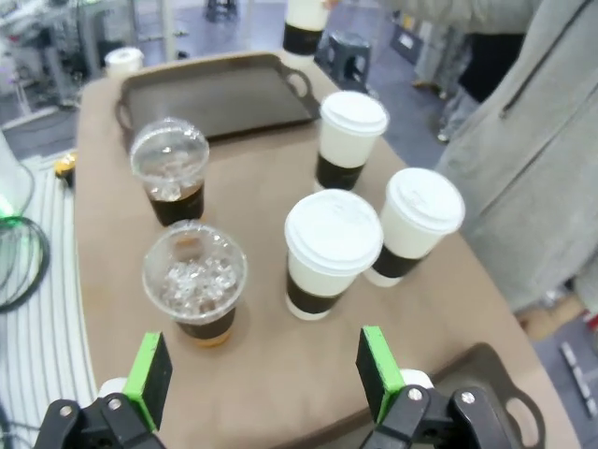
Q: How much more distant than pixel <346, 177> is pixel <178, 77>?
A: about 0.214 m
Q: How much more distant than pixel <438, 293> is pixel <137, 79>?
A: about 0.184 m
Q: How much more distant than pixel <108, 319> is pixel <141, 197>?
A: about 0.117 m
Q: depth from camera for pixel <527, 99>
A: about 0.416 m
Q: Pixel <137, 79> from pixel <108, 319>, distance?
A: about 0.550 m
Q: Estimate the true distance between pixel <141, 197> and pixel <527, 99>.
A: about 0.630 m
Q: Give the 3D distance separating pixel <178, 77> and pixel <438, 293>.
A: about 0.701 m
